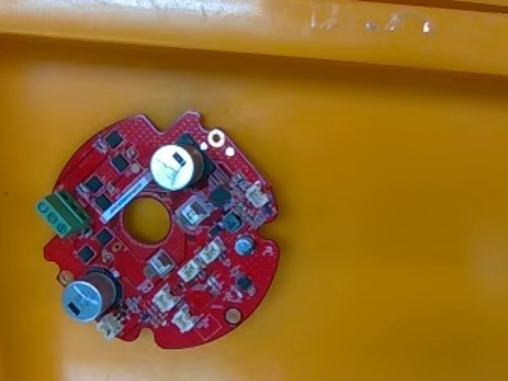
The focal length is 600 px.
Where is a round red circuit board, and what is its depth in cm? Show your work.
Pixel: (212, 262)
Opposite edges: (90, 141), (238, 324)
Span in the image = √((238 - 90)² + (324 - 141)²) = 235 px
Actual span ≈ 9.1 cm
Depth = focal length · actual span / span in the image = 600 · 9.1 / 235 = 23.2 cm
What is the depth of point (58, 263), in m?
0.240
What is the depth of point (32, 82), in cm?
21.9
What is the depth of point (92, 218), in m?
0.234
